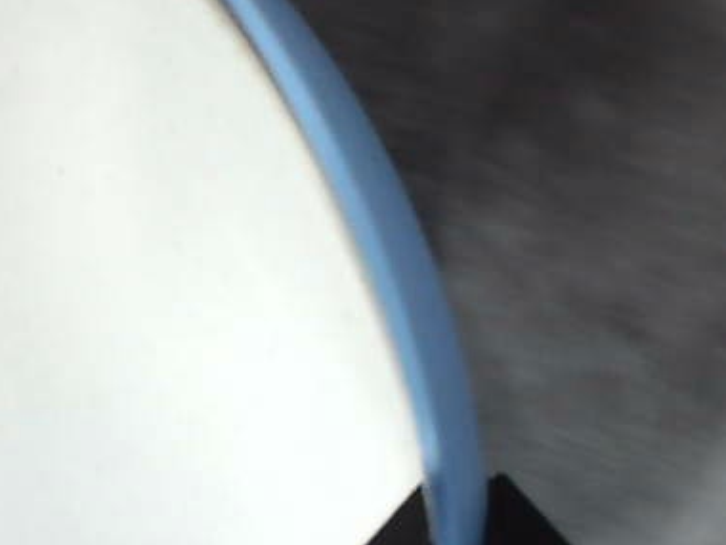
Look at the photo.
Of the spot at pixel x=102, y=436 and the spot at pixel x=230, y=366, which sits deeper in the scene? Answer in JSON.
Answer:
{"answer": "spot at pixel x=102, y=436"}
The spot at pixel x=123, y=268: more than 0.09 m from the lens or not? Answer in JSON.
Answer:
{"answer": true}
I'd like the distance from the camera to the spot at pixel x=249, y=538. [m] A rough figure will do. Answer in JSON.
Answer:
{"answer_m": 0.16}
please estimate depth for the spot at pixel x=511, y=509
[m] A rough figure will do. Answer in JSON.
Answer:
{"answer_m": 0.11}
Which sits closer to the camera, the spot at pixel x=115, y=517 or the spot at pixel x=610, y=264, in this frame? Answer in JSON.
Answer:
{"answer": "spot at pixel x=610, y=264"}
